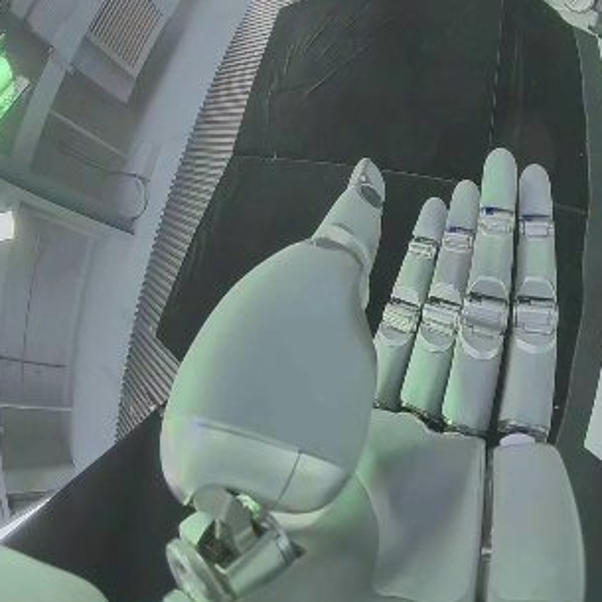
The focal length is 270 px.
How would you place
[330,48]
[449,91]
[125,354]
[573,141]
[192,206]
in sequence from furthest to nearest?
[125,354], [192,206], [330,48], [449,91], [573,141]

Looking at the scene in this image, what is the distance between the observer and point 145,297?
1.42 metres

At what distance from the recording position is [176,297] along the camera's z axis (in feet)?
3.64

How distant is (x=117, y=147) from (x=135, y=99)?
0.30m

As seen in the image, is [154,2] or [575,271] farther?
[154,2]

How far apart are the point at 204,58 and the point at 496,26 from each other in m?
1.70

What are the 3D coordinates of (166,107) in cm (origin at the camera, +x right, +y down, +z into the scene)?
(-94.1, -98.7, 148.7)

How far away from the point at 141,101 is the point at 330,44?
1.46m

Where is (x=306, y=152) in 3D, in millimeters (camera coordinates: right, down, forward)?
(12, -401, 846)

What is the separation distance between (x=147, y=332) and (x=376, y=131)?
1370 millimetres

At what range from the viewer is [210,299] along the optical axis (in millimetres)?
990

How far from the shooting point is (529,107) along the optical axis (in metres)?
0.46

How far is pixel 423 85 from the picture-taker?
634 millimetres

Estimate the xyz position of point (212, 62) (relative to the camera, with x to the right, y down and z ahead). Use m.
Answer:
(-0.633, -1.211, 1.416)

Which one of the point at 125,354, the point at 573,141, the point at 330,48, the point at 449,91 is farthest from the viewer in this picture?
the point at 125,354

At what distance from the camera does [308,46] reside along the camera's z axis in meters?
0.91

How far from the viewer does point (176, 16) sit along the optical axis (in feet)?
4.81

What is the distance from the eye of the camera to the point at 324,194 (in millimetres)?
786

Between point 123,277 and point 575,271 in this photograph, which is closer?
point 575,271

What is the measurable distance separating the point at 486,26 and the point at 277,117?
0.82m

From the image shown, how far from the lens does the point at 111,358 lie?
5.069ft

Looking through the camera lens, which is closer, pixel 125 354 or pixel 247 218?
pixel 247 218

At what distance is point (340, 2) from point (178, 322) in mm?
1310
